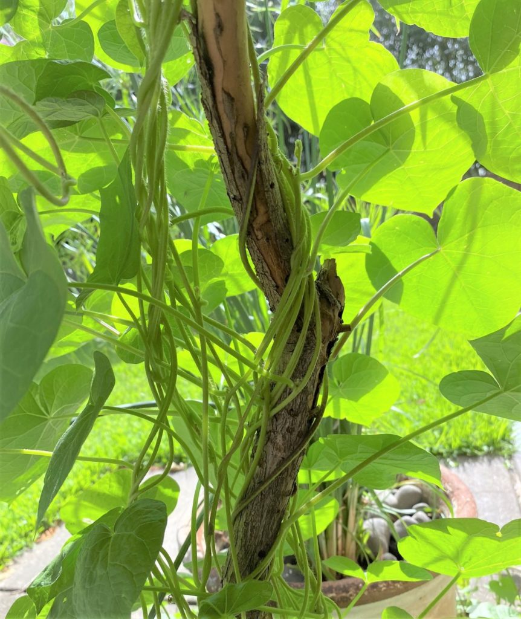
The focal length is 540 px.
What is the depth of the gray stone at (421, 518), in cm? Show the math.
Opposite edges: (412, 517), (430, 517)
Physical size: about 2.1 cm
Apparent size = 430 - 412 = 18 px
Distance from the camera = focal length * physical size / apparent size = 540 * 2.1 / 18 = 63.0 cm
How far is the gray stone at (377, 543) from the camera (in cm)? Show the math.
Opposite edges: (373, 532), (373, 556)
Physical size: about 2.6 cm
Apparent size = 556 - 532 = 24 px
Distance from the camera = focal length * physical size / apparent size = 540 * 2.6 / 24 = 58.5 cm
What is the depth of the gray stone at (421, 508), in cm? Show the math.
Opposite edges: (413, 506), (431, 509)
Physical size: about 2.3 cm
Apparent size = sqrt((431 - 413)^2 + (509 - 506)^2) = 18 px
Distance from the camera = focal length * physical size / apparent size = 540 * 2.3 / 18 = 69.0 cm
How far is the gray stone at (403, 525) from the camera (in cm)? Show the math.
Opposite edges: (414, 518), (398, 538)
Physical size: about 2.9 cm
Apparent size = sqrt((414 - 398)^2 + (538 - 518)^2) = 26 px
Distance from the camera = focal length * physical size / apparent size = 540 * 2.9 / 26 = 60.2 cm
